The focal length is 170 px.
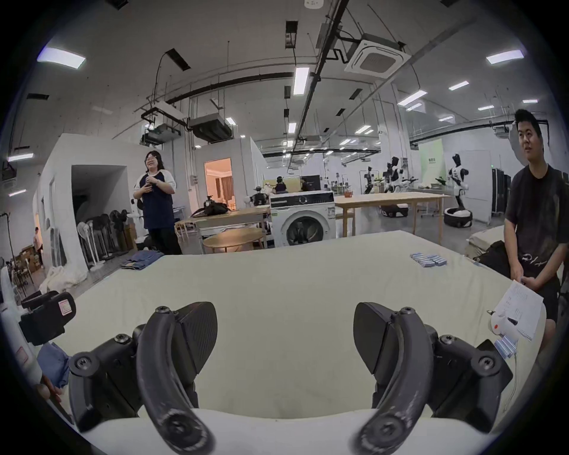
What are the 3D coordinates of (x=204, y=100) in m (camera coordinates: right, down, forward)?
(-3.276, -5.190, 5.103)

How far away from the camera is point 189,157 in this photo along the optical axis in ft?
17.548

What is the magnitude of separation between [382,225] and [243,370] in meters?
3.972

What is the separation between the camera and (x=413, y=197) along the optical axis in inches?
59.25

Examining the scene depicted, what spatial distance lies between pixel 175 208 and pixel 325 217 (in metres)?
5.308

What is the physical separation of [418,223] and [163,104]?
6465 mm

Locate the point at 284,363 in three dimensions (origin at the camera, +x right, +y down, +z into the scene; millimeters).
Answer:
(1, 280, 274)

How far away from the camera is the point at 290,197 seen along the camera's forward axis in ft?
4.775

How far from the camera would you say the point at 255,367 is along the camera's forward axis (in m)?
0.265

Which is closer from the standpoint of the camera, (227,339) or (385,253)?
(227,339)

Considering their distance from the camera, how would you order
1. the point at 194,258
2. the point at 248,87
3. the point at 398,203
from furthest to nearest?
1. the point at 248,87
2. the point at 398,203
3. the point at 194,258

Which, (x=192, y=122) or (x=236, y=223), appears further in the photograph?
(x=192, y=122)

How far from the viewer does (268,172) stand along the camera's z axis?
318.48 inches

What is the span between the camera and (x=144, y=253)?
3.029ft

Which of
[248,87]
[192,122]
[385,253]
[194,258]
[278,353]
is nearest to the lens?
[278,353]

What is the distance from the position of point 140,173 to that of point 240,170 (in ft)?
11.812

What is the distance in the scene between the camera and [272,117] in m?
7.352

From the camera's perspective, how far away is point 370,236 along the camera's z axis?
99.4 centimetres

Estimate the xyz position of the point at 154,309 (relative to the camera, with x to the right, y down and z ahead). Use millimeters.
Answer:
(-459, 289, 432)

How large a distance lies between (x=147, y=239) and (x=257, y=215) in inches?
114.47

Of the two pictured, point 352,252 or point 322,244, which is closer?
point 352,252

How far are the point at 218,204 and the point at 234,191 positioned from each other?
485.2 cm

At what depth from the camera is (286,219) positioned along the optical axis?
1.491m
